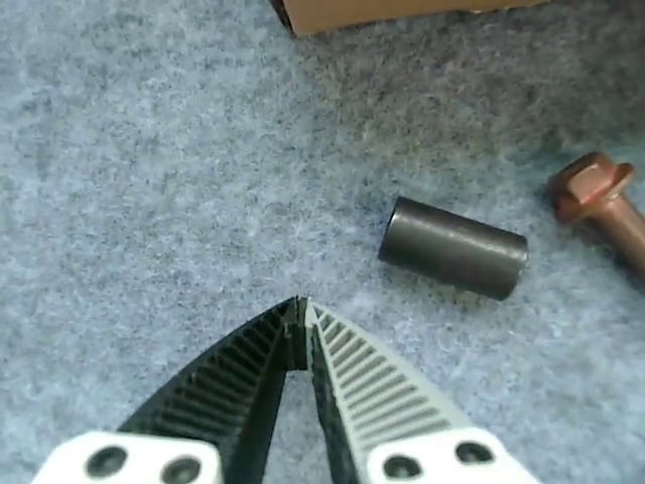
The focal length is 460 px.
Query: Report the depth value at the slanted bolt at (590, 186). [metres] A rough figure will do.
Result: I'd say 0.10 m.
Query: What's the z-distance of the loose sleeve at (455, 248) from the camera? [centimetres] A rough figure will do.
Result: Maybe 10 cm.
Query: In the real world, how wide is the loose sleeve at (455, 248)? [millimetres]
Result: Roughly 16 mm.
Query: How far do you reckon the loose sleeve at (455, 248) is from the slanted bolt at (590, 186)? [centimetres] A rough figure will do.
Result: My estimate is 3 cm.
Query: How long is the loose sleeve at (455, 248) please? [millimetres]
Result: About 31 mm.
